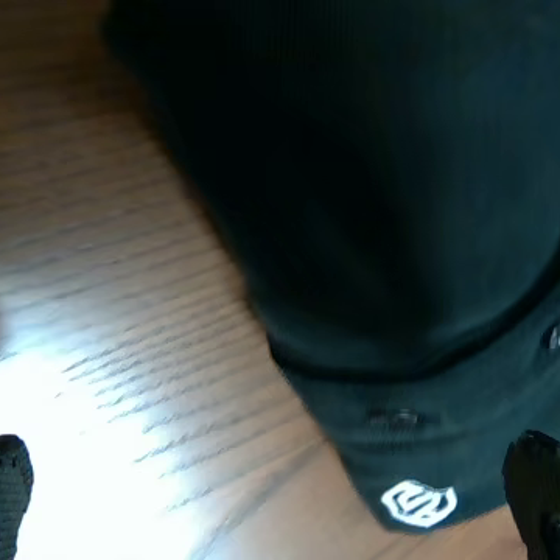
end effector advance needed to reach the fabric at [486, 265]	1.3 inches.
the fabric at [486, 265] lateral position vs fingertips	2.0 inches right.
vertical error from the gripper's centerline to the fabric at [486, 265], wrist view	1.0 inches up.
